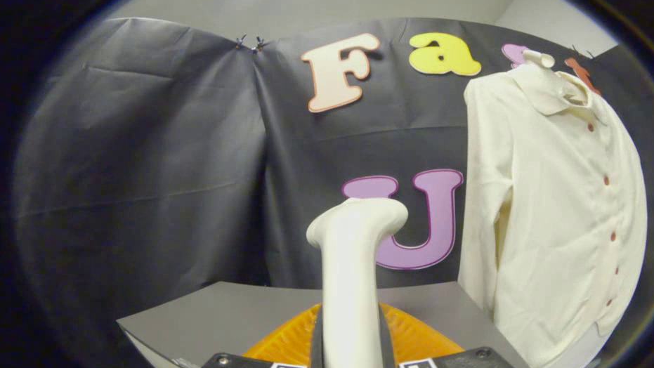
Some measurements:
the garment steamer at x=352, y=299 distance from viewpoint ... 0.107 metres.
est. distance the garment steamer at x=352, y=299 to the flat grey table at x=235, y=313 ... 0.295 metres.
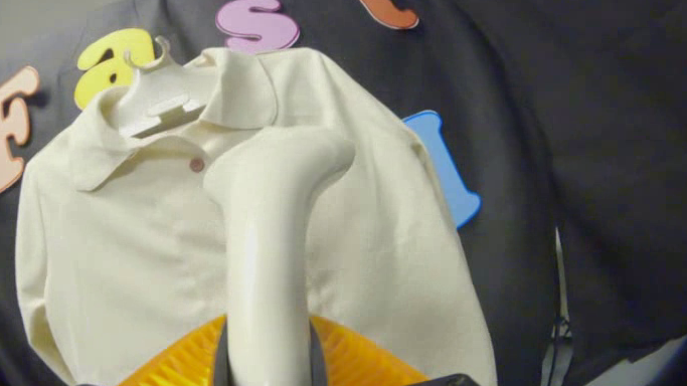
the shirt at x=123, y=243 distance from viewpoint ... 0.233 metres.
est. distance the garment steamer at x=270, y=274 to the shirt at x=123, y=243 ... 0.195 metres.
